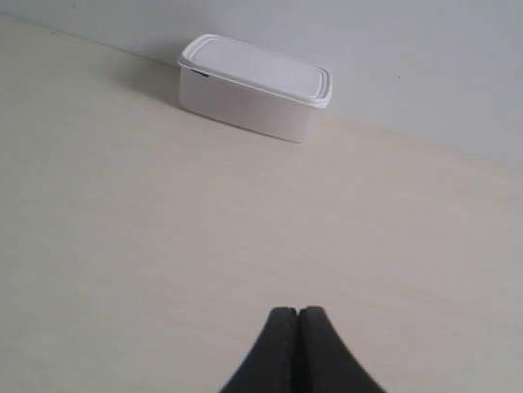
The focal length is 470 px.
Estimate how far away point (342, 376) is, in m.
0.08
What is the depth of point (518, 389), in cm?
35.0
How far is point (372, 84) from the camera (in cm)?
63.6
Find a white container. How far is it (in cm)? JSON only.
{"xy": [254, 88], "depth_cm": 54.8}
